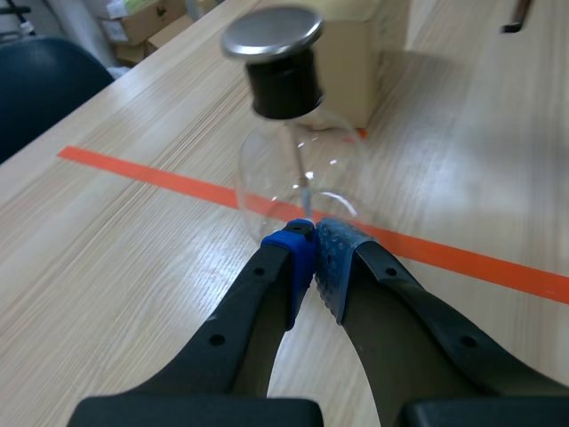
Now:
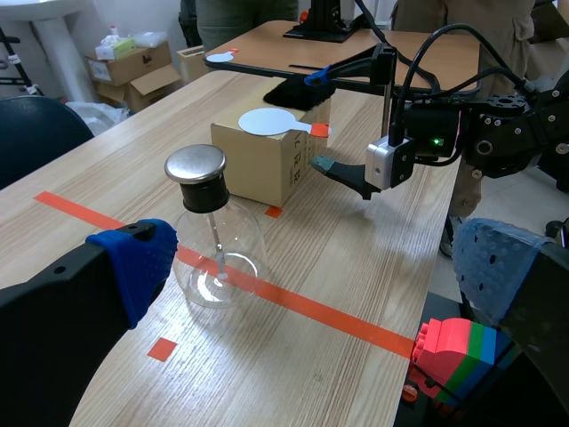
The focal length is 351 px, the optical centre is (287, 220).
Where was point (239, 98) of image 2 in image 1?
hidden
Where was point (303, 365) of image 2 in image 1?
hidden
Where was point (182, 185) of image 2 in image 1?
[252, 68]
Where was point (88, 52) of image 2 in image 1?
[100, 11]
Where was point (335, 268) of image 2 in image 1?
[463, 198]
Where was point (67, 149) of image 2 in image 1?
[87, 98]
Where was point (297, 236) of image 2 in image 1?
[396, 161]
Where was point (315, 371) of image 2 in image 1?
hidden
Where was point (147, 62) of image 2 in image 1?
[161, 15]
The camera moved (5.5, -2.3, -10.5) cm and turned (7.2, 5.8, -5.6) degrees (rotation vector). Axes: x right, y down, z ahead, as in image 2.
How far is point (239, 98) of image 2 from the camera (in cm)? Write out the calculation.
Same point in image 1: hidden, so can't triangulate
Depth by eye ≈ 72.5 cm
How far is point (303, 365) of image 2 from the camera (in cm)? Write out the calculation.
Same point in image 1: hidden, so can't triangulate
Depth by eye ≈ 30.8 cm
